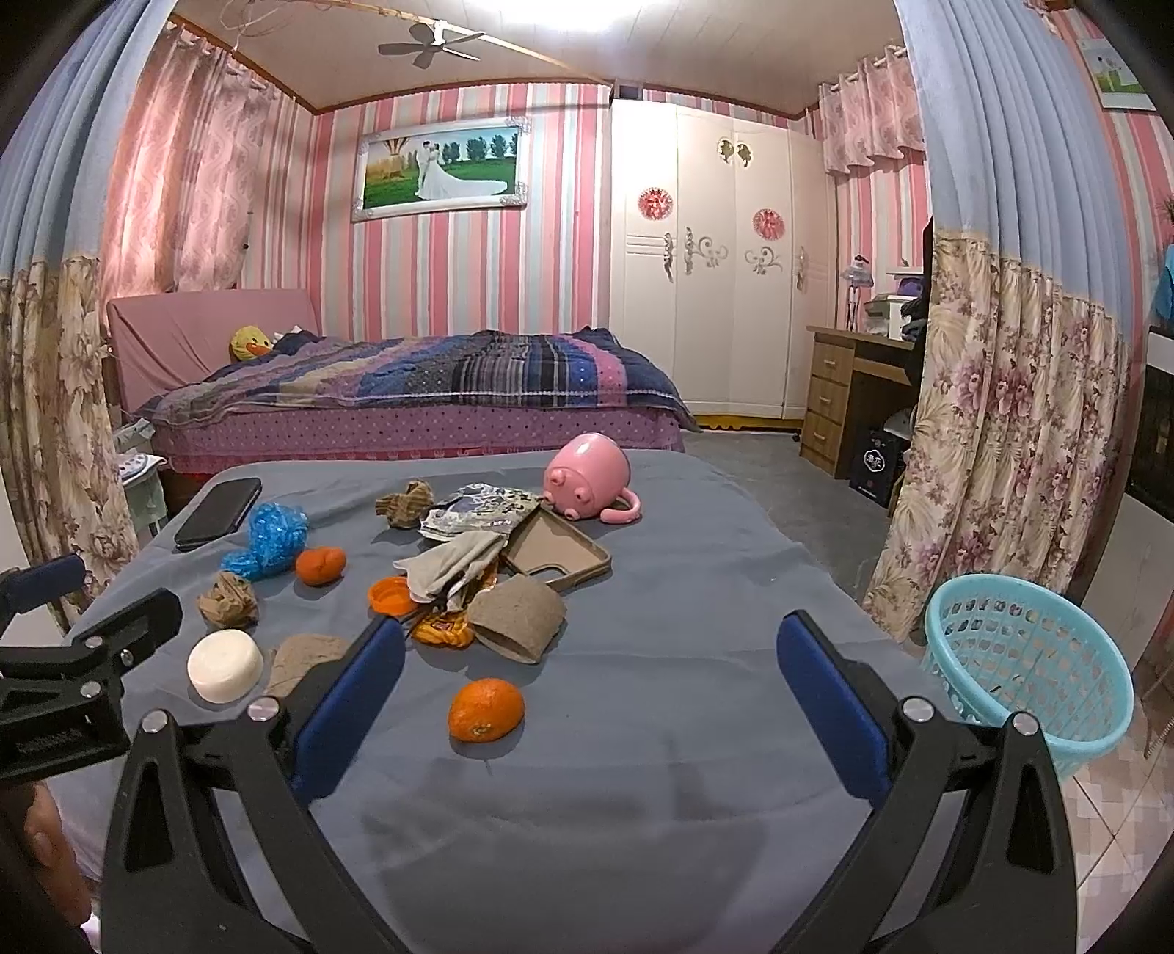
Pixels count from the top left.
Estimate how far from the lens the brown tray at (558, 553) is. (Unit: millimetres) 393
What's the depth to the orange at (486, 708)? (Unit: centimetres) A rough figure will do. 21
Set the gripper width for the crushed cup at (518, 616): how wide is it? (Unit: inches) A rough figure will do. 2
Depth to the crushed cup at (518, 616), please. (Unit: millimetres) 276
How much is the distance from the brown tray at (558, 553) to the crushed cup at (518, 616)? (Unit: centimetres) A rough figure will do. 12
